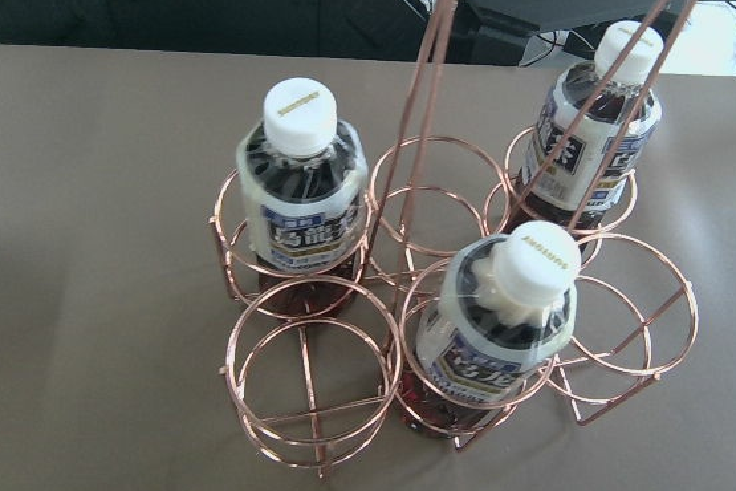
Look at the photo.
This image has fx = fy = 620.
- breadth of the cap at [301, 118]: 3.0 centimetres
- distance camera to the cap at [301, 118]: 25.8 centimetres
